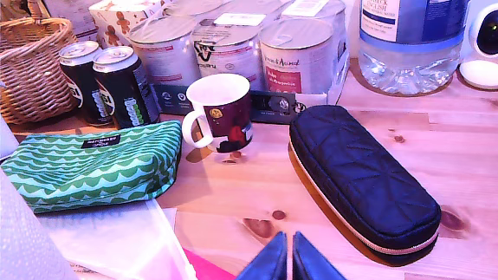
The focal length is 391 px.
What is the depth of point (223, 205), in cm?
45.3
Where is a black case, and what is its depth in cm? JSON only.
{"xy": [364, 177], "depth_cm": 40.0}
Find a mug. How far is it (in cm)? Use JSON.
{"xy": [221, 111], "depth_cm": 48.5}
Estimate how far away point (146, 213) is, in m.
0.447
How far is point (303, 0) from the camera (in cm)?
62.4
